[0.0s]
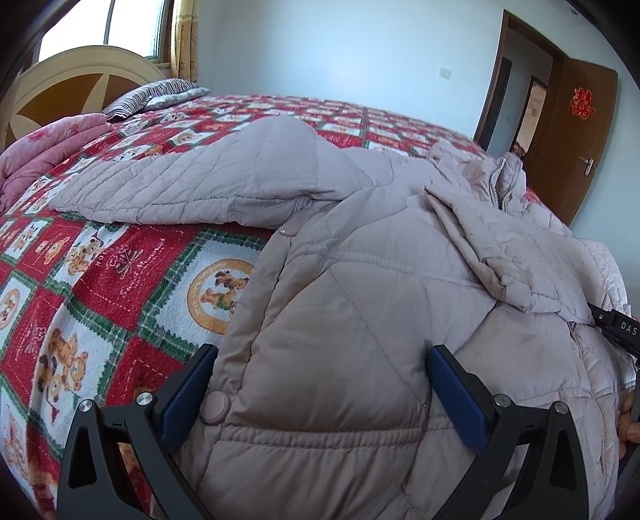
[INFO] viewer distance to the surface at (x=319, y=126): 42.2 cm
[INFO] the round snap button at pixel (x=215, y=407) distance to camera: 7.3 cm
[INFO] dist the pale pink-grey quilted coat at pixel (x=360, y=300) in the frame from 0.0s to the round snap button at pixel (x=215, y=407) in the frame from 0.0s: 7.1 cm
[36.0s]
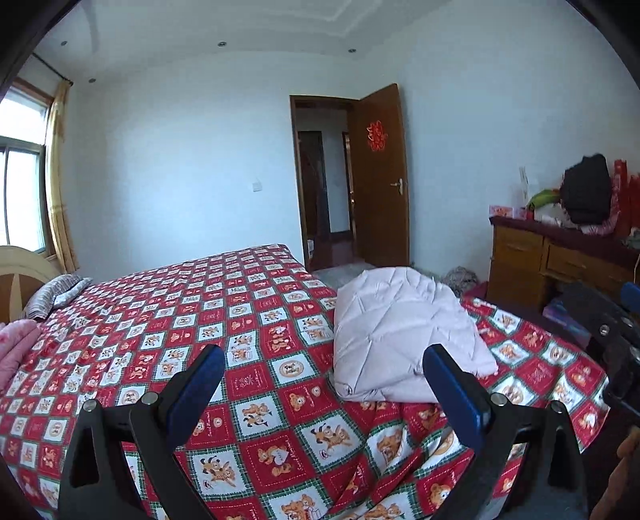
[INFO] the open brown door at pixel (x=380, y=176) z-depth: 237.2 cm
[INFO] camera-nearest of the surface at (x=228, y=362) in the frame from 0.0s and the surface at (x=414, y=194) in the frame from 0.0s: the surface at (x=228, y=362) in the frame from 0.0s
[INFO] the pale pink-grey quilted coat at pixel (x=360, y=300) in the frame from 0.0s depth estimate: 10.2 cm
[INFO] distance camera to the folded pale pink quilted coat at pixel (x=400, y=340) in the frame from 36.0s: 30.6 cm
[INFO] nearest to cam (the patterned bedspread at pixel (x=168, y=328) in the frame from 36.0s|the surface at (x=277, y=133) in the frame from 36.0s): the patterned bedspread at pixel (x=168, y=328) in the frame from 36.0s
